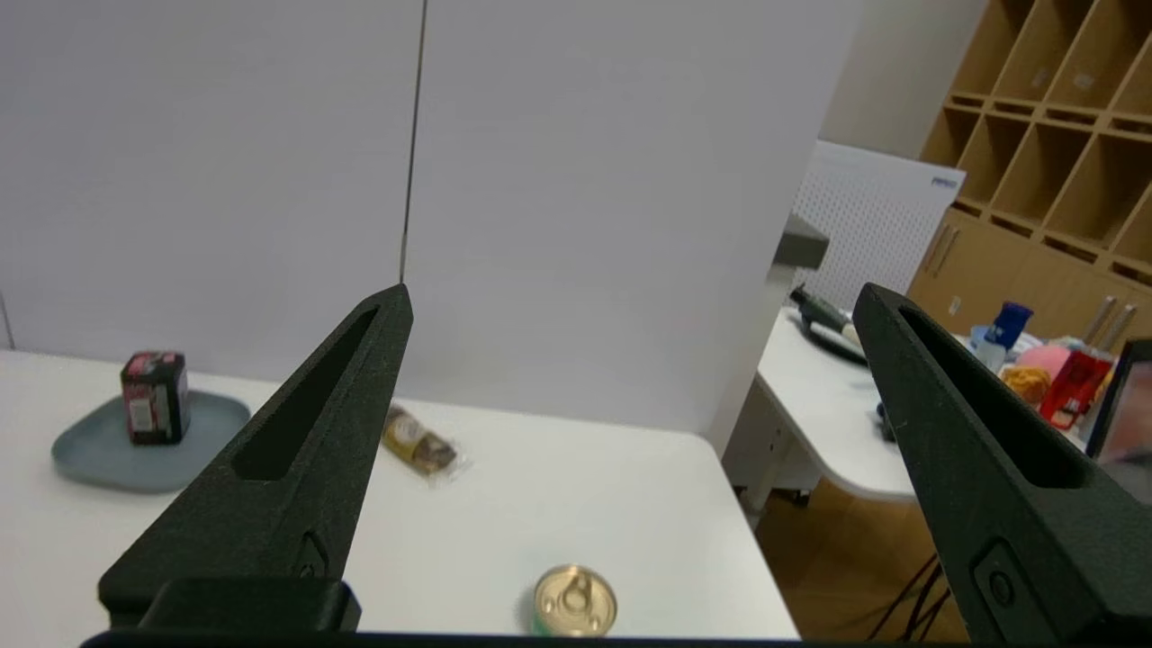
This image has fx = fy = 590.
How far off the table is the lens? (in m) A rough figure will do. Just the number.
0.42
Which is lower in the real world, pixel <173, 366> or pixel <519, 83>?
pixel <173, 366>
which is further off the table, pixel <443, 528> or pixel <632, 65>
pixel <632, 65>
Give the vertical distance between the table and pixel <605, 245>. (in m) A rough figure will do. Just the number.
0.23
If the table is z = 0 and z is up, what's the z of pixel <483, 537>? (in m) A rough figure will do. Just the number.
0.00
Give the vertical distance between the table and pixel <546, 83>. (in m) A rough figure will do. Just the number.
0.38
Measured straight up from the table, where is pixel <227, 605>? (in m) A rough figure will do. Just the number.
0.37
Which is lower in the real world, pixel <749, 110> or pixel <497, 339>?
pixel <497, 339>
